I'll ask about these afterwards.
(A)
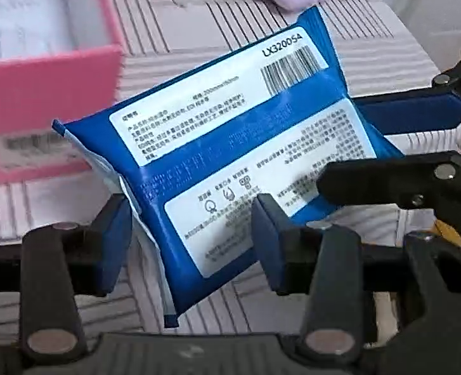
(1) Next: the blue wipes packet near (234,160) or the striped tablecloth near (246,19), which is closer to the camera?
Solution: blue wipes packet
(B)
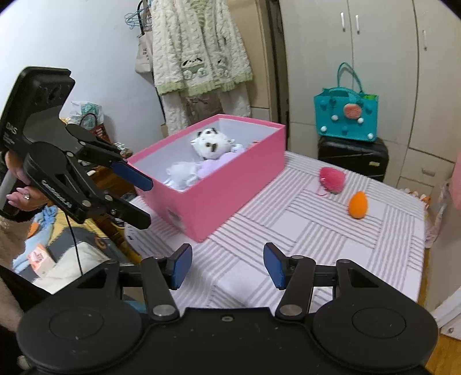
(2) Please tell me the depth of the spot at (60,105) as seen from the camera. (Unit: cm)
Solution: 16.4
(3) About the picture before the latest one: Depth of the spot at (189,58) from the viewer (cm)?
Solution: 36.7
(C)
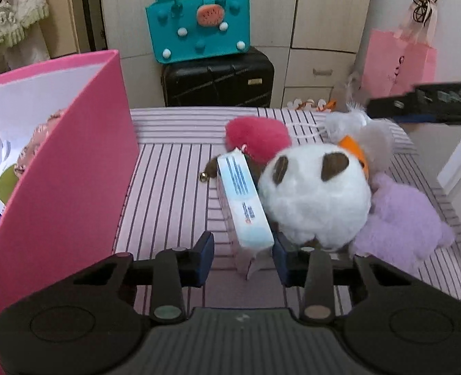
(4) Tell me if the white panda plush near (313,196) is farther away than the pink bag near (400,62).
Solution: No
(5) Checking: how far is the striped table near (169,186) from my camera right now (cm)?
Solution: 22.4
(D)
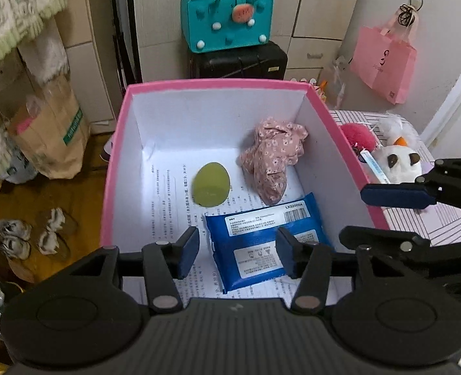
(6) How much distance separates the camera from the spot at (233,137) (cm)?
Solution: 30.2
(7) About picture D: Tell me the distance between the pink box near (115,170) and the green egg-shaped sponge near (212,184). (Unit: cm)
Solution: 10.9
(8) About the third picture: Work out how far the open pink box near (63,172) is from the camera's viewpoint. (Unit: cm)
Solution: 11.3
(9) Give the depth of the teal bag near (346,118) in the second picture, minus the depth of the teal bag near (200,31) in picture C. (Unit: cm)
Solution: 15.6
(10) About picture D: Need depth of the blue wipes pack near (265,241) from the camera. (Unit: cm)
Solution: 24.2
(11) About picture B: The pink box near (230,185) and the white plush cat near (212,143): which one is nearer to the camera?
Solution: pink box
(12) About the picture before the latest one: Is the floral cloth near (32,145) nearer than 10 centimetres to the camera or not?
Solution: No
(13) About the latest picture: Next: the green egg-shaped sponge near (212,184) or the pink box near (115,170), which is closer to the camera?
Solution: pink box
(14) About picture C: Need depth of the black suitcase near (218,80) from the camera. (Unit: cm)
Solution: 71.8
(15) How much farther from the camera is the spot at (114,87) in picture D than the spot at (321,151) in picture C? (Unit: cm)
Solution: 89.3
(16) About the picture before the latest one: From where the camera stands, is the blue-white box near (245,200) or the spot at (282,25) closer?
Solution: blue-white box near (245,200)
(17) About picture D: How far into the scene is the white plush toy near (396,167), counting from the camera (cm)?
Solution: 27.2
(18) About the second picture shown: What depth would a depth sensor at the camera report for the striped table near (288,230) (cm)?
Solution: 35.1
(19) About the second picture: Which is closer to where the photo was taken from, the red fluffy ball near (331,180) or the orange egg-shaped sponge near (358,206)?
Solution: orange egg-shaped sponge
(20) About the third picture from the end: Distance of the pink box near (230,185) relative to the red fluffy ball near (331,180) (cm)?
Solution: 20.8
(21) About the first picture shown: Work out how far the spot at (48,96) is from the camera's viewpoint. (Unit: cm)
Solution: 21.3
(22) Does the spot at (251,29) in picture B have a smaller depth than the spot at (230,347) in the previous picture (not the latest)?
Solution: No
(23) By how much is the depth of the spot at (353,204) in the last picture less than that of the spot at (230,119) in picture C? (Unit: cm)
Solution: 9.4
